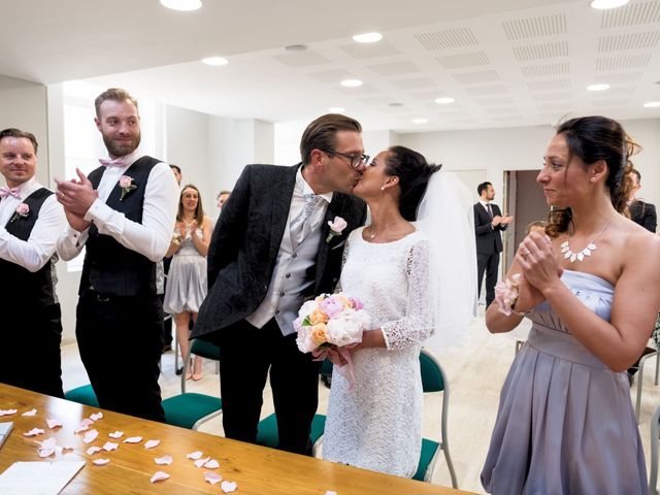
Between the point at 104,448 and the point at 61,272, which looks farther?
the point at 61,272

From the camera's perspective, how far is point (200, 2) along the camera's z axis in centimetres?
326

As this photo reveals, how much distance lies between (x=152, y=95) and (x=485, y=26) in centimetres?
452

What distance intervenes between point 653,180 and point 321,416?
9.16 m

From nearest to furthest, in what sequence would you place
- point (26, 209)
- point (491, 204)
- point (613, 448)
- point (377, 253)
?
1. point (613, 448)
2. point (377, 253)
3. point (26, 209)
4. point (491, 204)

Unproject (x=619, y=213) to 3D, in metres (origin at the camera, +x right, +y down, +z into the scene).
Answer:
(0.84, -0.10, 1.49)

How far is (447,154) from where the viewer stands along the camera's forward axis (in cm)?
1073

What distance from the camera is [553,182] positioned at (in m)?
1.44

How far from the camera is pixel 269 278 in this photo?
1896mm

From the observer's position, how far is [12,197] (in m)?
2.68

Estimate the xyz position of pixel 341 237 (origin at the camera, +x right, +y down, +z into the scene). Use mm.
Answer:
(46, -38, 1988)

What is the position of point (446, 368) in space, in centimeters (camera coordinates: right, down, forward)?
(116, 121, 511)

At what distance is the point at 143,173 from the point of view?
6.97 ft

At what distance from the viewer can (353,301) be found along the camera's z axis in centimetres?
168

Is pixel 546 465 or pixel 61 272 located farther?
pixel 61 272

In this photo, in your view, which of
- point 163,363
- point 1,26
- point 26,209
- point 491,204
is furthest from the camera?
point 491,204

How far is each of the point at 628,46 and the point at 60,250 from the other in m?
5.23

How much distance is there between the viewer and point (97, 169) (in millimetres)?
2250

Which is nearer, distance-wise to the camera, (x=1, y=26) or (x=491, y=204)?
(x=1, y=26)

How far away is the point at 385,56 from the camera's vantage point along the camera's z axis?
5.17m

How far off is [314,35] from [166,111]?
4573 millimetres

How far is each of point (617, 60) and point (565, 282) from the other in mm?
5027

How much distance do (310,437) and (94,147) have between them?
20.3 feet
